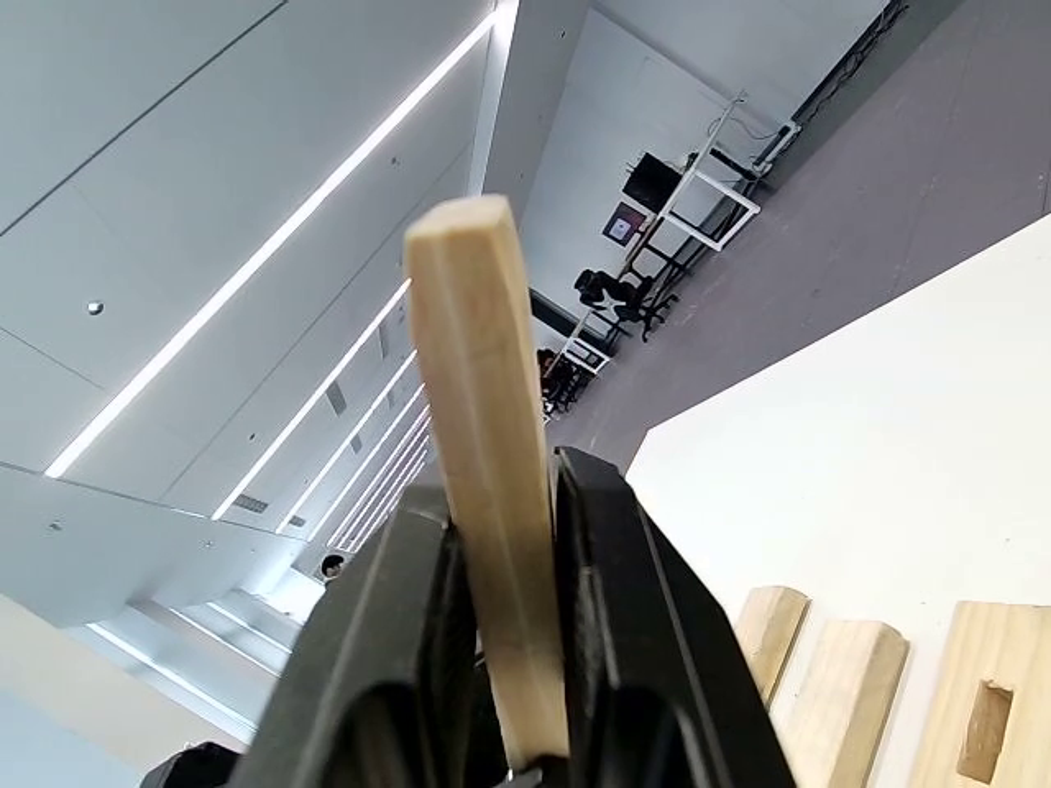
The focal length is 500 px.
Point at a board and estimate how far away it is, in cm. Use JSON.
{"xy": [468, 291], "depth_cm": 6.0}
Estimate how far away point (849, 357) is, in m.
0.439
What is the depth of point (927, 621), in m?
0.242
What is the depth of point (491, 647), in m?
0.079
